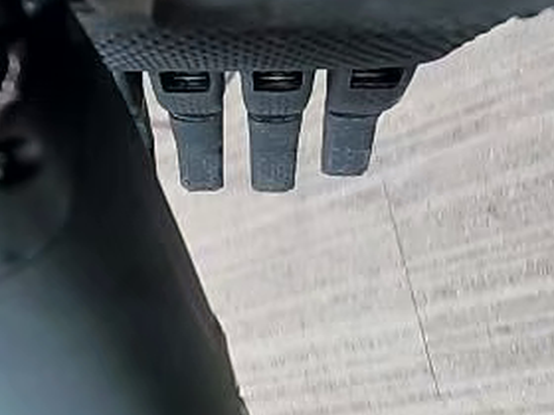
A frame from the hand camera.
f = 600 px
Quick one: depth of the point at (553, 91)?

Around 0.617 meters

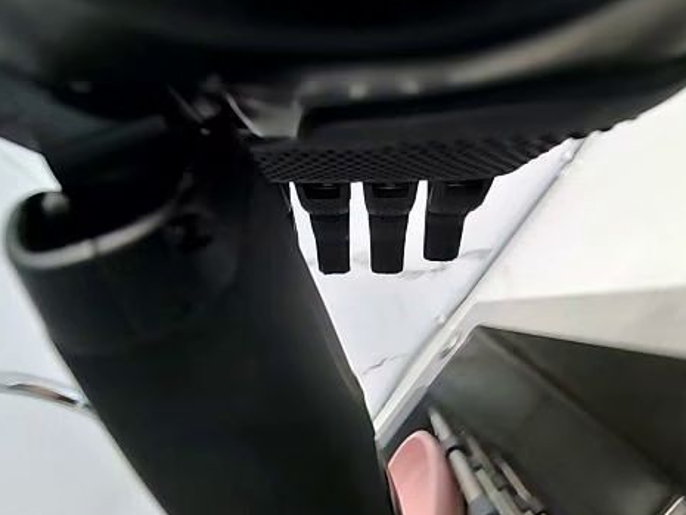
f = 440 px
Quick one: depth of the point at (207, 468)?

Around 0.058 meters

